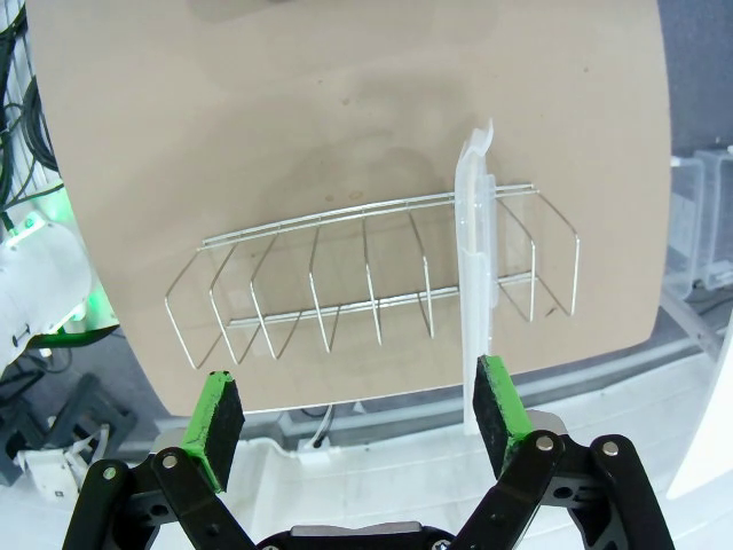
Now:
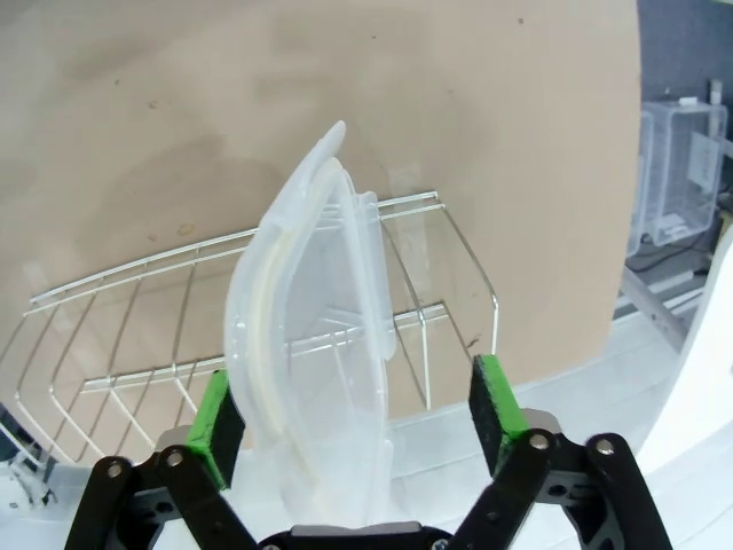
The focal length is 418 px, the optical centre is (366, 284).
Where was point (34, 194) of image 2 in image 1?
[234, 154]
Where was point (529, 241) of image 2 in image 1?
[594, 227]
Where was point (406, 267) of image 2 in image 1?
[508, 239]
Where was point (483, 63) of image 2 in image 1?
[562, 96]
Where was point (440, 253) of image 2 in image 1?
[532, 230]
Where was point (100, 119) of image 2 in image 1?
[303, 106]
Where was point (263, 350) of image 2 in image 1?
[475, 200]
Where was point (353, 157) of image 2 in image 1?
hidden
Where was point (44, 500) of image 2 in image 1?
hidden
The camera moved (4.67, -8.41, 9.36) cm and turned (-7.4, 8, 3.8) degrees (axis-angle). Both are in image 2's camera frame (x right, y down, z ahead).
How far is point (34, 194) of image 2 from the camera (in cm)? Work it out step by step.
Match in image 1: (234, 154)
Lens distortion: too large to triangulate
Estimated depth ~ 20.0 cm
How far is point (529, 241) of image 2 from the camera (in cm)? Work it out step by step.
Match in image 1: (594, 227)
Lens distortion: too large to triangulate
Estimated depth ~ 27.8 cm
